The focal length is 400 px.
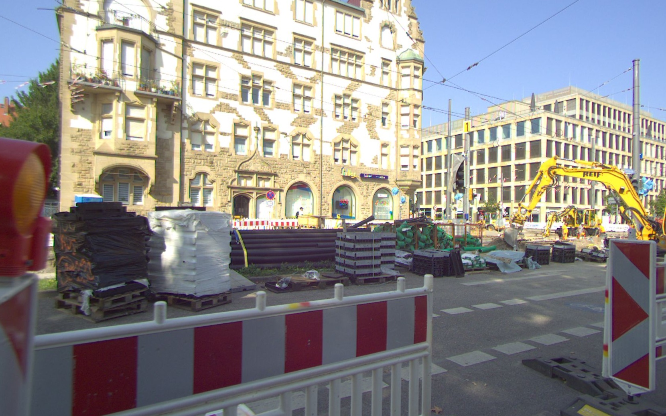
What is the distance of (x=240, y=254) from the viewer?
785cm

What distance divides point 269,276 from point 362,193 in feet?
89.3

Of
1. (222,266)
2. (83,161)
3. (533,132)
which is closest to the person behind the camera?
(222,266)

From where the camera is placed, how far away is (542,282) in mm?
8277

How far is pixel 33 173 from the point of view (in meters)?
41.3

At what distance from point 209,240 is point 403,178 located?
31.7 meters

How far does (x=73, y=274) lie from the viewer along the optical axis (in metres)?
4.95

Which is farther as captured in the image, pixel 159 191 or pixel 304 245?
pixel 159 191

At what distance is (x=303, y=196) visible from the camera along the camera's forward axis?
31838 mm

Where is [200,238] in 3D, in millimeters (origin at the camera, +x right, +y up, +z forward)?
(-1921, -416, 5639)

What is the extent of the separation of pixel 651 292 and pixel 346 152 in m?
31.2

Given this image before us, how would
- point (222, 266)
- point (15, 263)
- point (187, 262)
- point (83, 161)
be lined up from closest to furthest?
1. point (187, 262)
2. point (222, 266)
3. point (15, 263)
4. point (83, 161)

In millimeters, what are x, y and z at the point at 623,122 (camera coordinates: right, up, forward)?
(13933, 3945, 19475)

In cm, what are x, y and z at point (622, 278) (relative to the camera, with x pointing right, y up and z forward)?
(217, -51, 304)

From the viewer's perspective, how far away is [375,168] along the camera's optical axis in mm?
35392

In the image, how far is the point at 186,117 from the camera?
2649cm

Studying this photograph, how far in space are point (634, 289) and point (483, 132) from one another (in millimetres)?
81520

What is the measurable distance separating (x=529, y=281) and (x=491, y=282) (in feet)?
3.09

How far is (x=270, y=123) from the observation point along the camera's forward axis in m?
29.8

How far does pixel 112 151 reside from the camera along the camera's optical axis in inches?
900

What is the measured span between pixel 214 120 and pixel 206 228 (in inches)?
926

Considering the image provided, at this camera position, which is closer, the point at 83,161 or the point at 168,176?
the point at 83,161

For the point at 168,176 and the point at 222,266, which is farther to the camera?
the point at 168,176
